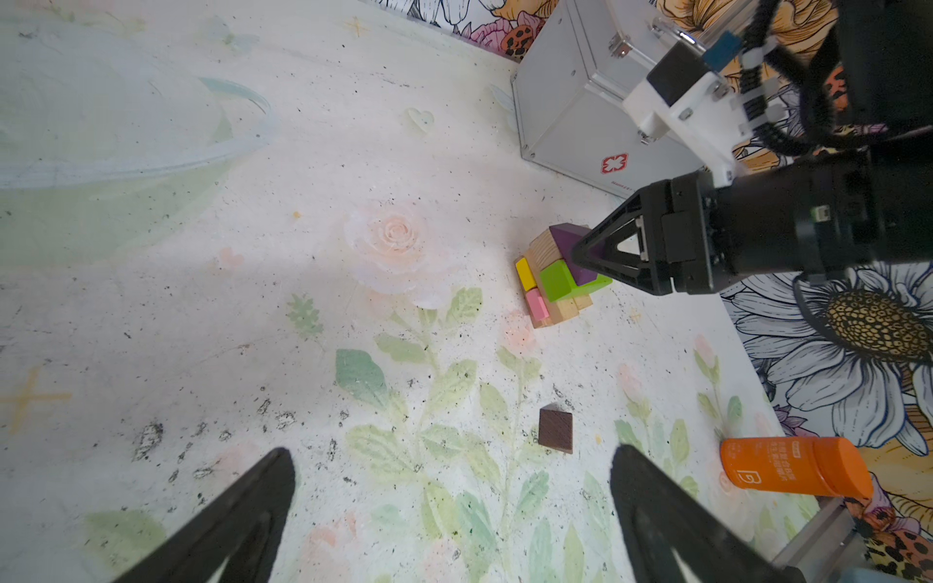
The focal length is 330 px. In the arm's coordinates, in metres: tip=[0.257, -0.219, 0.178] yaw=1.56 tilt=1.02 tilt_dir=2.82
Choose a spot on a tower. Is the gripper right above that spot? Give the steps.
Tower: pixel (554, 280)
Where the gripper would land: (345, 469)
Offset right in the image ≈ 0.154 m
Offset up in the image ≈ 0.141 m
Image right, in the arm's axes = (cos(yaw), sin(yaw)) = (cos(1.56), sin(1.56)) = (0.011, 1.000)
Image up, in the arm's axes = (-sin(yaw), cos(yaw)) = (-1.000, 0.011)
Move = offset right * image right + offset up * image up = 0.154 * (0.011, 1.000) + 0.141 * (-1.000, 0.011) = (-0.139, 0.156) m
New position = tip + move = (0.257, -0.219) + (-0.139, 0.156) = (0.118, -0.063) m
Distance to move = sqrt((-0.139)^2 + 0.156^2) = 0.209 m
Lined up (within 0.02 m)? 0.209 >= 0.02, so no
